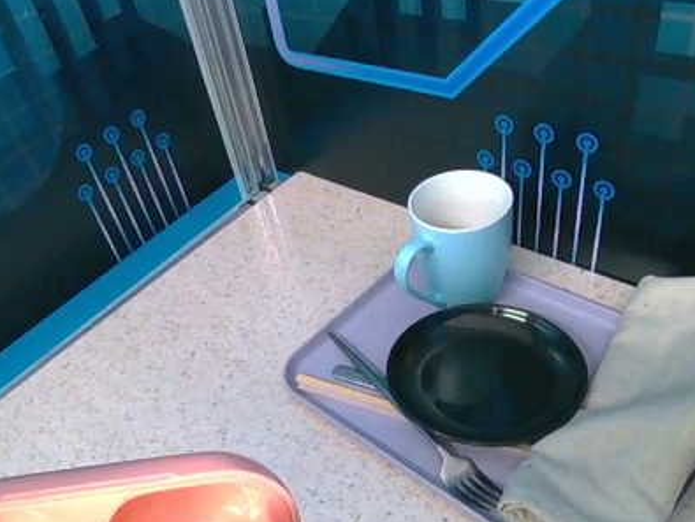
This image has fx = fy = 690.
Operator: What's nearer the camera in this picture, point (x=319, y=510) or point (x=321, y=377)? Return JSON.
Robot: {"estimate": "point (x=319, y=510)"}
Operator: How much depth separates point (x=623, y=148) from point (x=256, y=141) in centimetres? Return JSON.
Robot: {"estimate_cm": 29.4}
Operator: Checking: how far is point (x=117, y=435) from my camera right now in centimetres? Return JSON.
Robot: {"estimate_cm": 57.3}
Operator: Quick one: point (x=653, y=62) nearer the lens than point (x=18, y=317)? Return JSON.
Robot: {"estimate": true}
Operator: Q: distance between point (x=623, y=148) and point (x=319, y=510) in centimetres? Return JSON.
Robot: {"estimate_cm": 36.2}
